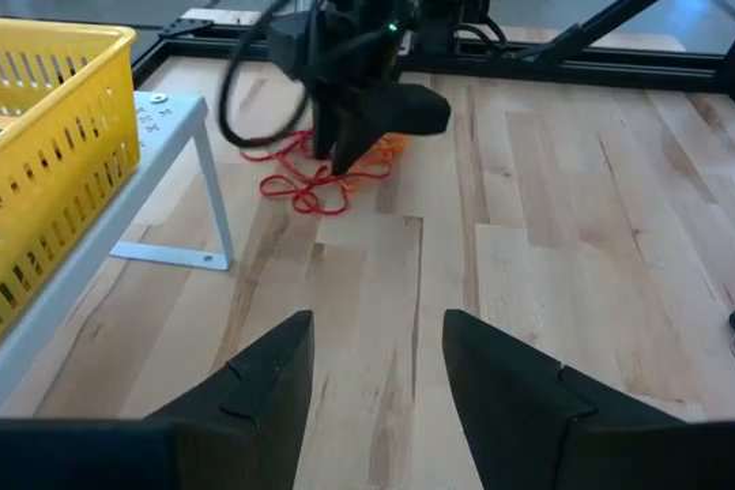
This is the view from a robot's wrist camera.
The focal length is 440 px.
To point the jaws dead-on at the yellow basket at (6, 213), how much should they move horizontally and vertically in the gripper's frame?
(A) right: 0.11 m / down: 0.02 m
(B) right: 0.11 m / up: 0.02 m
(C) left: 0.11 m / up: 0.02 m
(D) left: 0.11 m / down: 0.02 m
C
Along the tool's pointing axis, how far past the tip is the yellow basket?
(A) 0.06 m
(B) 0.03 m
B
